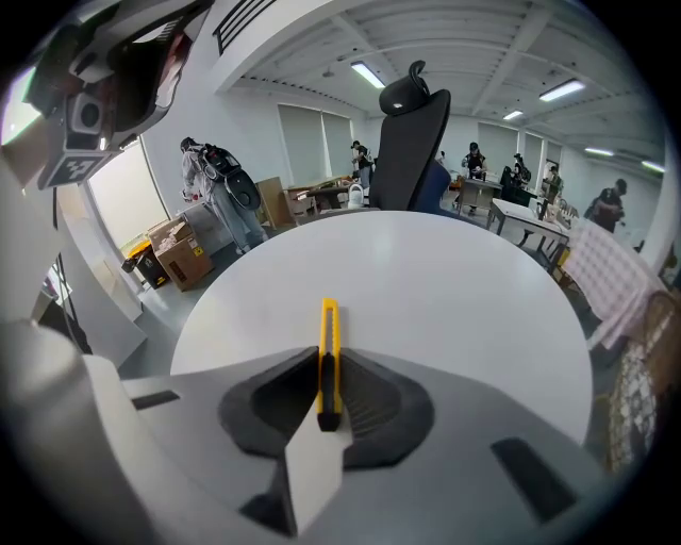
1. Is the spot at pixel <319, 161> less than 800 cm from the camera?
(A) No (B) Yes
(B) Yes
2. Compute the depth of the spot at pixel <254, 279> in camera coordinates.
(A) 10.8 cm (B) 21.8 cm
(B) 21.8 cm
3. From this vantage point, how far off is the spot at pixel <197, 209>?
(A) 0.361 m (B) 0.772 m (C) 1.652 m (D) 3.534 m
(C) 1.652 m
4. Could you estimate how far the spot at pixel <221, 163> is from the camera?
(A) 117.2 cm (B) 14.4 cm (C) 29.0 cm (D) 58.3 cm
(A) 117.2 cm
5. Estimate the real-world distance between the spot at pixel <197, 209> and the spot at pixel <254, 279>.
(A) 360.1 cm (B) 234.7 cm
(B) 234.7 cm
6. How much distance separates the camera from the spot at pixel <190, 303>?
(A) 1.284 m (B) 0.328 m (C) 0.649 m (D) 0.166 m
(A) 1.284 m
